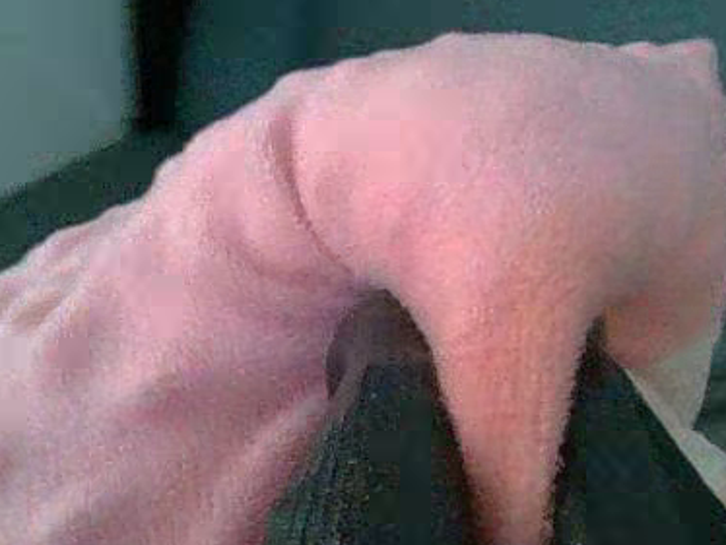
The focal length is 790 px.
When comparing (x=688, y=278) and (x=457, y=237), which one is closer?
(x=457, y=237)

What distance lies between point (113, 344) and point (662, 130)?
73 mm

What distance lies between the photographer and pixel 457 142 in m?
0.08

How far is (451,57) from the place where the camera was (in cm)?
9.2

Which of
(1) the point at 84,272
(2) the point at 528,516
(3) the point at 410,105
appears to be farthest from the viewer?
(1) the point at 84,272

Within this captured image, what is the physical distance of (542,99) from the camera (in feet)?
0.27

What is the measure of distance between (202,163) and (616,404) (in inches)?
2.75

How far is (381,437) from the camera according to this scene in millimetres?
64

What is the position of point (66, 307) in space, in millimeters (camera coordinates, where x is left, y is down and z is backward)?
(41, 5, -111)

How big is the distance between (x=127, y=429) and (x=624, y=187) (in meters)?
0.06

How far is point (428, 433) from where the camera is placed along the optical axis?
0.213 feet

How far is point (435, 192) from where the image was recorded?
7.8 centimetres

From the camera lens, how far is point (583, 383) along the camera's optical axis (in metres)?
0.07

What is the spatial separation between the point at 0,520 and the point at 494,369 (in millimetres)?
62

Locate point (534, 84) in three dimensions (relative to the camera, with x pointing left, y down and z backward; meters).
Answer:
(-0.019, -0.020, -0.084)

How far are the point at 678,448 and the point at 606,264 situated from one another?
0.060 ft

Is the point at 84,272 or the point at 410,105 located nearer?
the point at 410,105

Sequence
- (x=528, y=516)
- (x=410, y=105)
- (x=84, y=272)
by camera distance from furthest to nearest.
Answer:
(x=84, y=272)
(x=410, y=105)
(x=528, y=516)

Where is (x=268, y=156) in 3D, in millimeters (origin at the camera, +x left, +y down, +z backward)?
(12, -15, -101)

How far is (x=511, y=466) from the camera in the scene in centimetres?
6.5

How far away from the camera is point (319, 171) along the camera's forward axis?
9.5cm

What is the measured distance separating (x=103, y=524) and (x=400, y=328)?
0.04 metres
